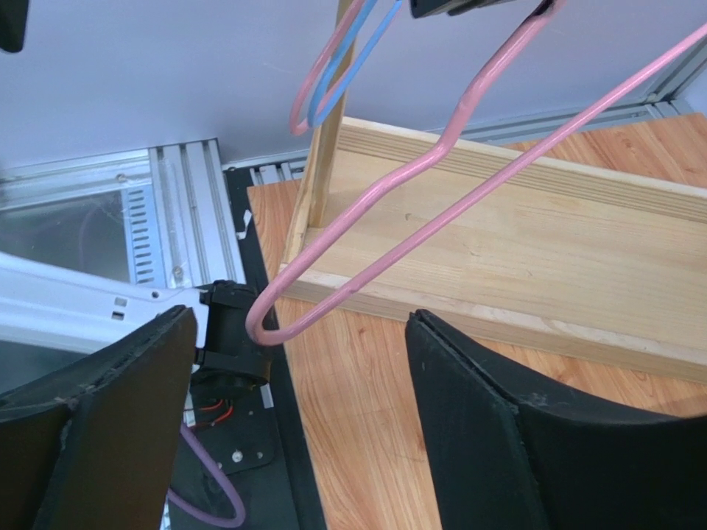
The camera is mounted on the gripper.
whats closer to the camera the spot at (662, 171) or the spot at (317, 482) The spot at (317, 482)
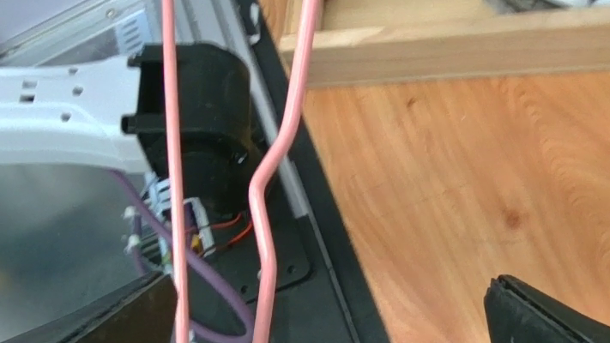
whats closer to the camera the spot at (223, 326) or the spot at (172, 141) The spot at (172, 141)
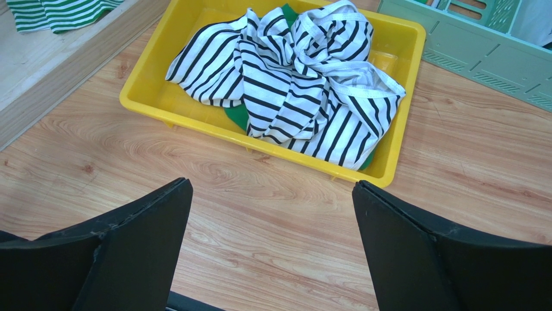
whats closer to the camera the spot at (426, 201) or the spot at (72, 232) The spot at (72, 232)
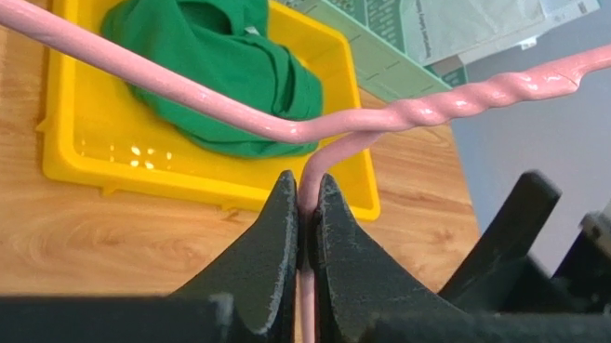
whats closer to the camera the spot at (249, 90) or the spot at (576, 193) The spot at (249, 90)
